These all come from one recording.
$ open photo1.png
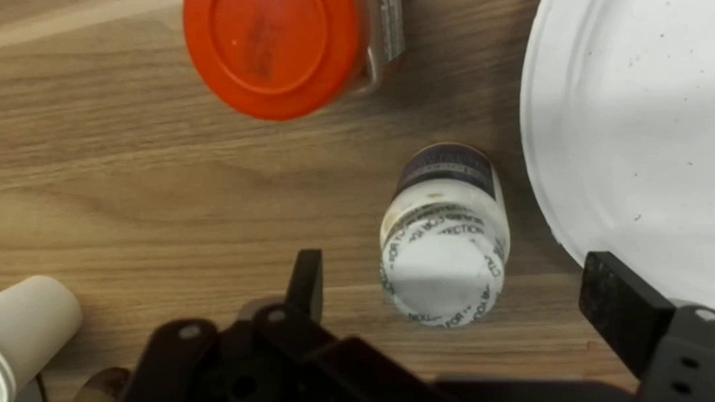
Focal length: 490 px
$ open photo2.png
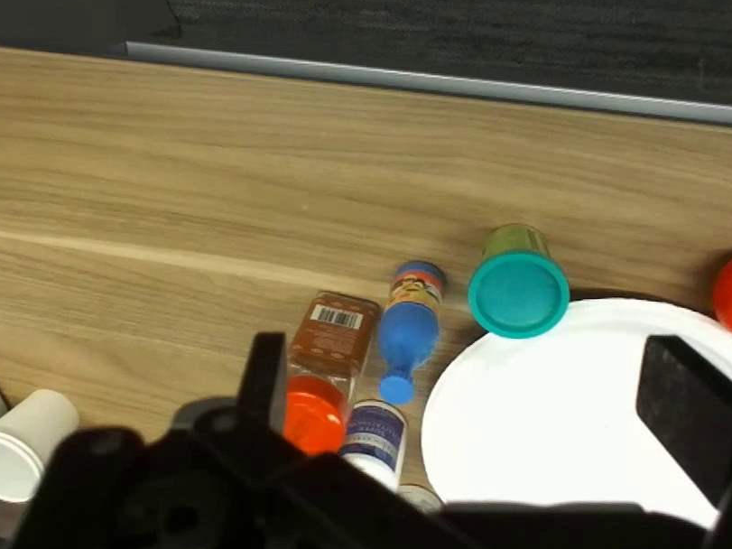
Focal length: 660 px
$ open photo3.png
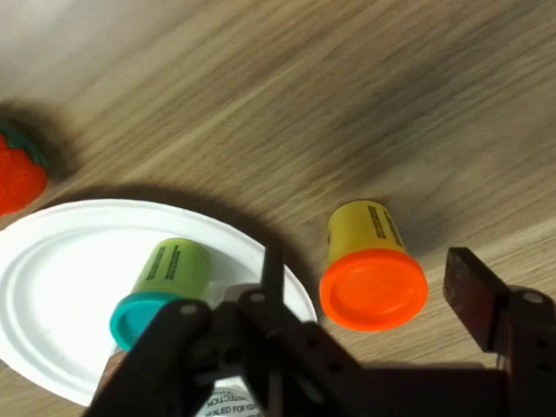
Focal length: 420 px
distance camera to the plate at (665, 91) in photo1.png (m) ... 0.192
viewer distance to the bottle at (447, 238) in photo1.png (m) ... 0.148
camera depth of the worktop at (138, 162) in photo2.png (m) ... 0.413
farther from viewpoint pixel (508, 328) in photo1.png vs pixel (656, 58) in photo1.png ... pixel (508, 328) in photo1.png
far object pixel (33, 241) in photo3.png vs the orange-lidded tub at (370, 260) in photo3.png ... pixel (33, 241) in photo3.png
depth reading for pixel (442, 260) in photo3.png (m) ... 0.260
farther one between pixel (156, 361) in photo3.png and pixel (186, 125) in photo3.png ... pixel (186, 125) in photo3.png
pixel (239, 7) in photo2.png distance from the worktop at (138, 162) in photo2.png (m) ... 1.167
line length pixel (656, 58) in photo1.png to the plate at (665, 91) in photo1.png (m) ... 0.014
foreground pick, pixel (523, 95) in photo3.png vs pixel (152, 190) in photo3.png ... pixel (523, 95) in photo3.png
